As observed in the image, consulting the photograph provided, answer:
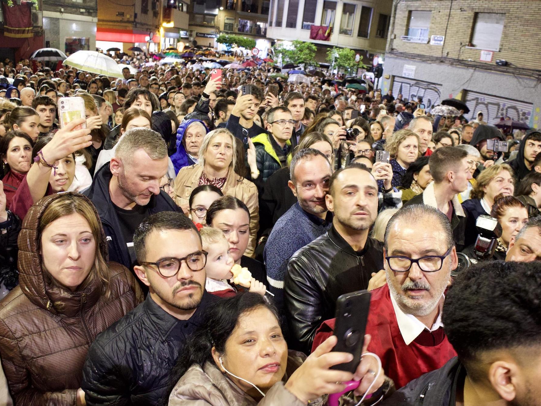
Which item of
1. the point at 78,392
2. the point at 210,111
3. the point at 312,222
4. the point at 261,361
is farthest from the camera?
the point at 210,111

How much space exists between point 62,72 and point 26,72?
0.98m

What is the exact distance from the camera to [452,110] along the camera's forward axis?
1424 centimetres

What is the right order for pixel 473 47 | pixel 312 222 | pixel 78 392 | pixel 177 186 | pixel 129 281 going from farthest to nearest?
pixel 473 47 > pixel 177 186 > pixel 312 222 > pixel 129 281 > pixel 78 392

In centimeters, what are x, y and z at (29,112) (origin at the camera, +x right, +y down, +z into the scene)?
(-252, -95, 486)

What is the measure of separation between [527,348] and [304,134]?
490 cm

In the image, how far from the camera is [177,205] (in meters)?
3.96

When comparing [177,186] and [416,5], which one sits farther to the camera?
[416,5]

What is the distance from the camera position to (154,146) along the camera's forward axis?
3.15 m

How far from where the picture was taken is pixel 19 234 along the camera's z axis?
244cm

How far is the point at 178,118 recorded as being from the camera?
26.3 feet

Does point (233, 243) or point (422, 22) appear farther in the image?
point (422, 22)

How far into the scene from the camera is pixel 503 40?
17.4 meters

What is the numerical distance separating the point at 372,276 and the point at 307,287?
39cm

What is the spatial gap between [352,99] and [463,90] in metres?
6.52

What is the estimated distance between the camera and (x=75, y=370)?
7.45 feet

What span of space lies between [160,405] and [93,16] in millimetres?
37865

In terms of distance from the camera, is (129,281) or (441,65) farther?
(441,65)

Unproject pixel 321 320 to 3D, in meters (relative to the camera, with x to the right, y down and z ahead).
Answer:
(0.28, 0.64, 2.51)

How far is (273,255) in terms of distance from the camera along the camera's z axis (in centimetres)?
305

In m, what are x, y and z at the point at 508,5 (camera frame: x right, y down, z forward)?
(8.92, -7.41, 17.12)

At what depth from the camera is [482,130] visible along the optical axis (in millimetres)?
8233

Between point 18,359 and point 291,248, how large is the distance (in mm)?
1630
